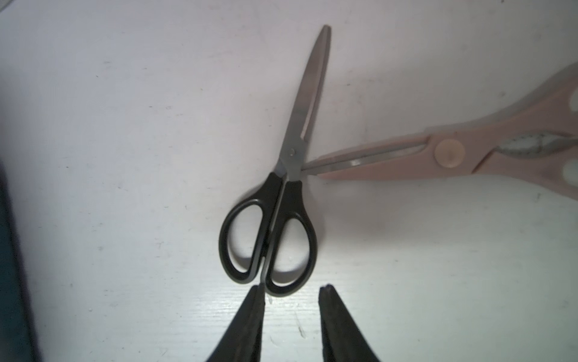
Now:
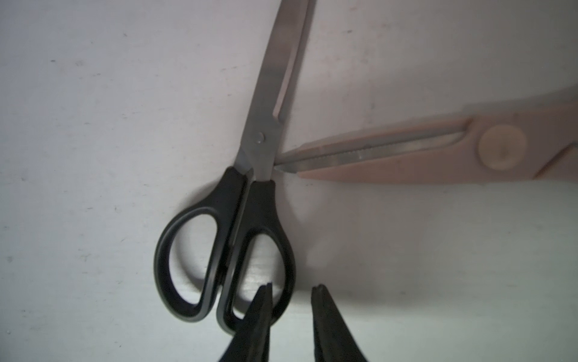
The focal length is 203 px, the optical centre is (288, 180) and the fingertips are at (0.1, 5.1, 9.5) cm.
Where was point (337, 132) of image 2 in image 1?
[343, 147]
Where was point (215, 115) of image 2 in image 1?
[260, 139]
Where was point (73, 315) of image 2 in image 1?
[145, 292]
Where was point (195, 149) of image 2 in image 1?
[247, 161]
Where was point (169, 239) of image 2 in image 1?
[228, 225]
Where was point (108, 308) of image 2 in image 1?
[173, 284]
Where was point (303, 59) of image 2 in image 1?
[319, 102]
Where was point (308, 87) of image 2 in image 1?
[323, 119]
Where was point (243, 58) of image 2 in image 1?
[279, 102]
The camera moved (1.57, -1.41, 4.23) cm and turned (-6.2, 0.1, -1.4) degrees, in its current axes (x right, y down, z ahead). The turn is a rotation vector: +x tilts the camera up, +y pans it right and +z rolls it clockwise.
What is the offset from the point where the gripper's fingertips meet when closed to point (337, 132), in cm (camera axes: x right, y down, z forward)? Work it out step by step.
In image 1: (343, 147)
Lens distortion: small
Corrected for the turn = (343, 147) rotated by (6.2, -0.1, 1.4) degrees = (345, 125)
Disparity in x = 345 − 337 = 8 px, too small to triangulate
Depth ≈ 9.0 cm
Right of the camera = (x − centre x) × depth / focal length = (337 − 288) × 9.0 / 203 = 2.2 cm
Down from the camera = (y − centre y) × depth / focal length = (132 − 180) × 9.0 / 203 = -2.1 cm
Offset = (right, down, depth) − fingertips = (2.2, -2.1, 9.0) − (0.1, 5.1, 9.5) = (2.1, -7.2, -0.5) cm
Between the fingers? no
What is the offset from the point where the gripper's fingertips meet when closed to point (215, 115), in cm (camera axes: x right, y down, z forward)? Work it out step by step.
In image 1: (260, 139)
Lens distortion: small
Corrected for the turn = (260, 139) rotated by (6.2, -0.1, 1.4) degrees = (260, 115)
Disparity in x = 260 − 215 = 45 px
Pixels from centre = 260 − 288 = -28 px
Depth = (focal length × move right − pixels from centre × move ahead) / disparity = (203 × 1.57 − (-28) × 4.23) / 45 = (318.71 − (-118.44)) / 45 = 437.15 / 45 = 9.7 cm
Right of the camera ≈ -3.5 cm
Down from the camera ≈ -2.9 cm
Offset = (right, down, depth) − fingertips = (-3.5, -2.9, 9.7) − (0.1, 5.1, 9.5) = (-3.6, -8.0, 0.2) cm
Between the fingers? no
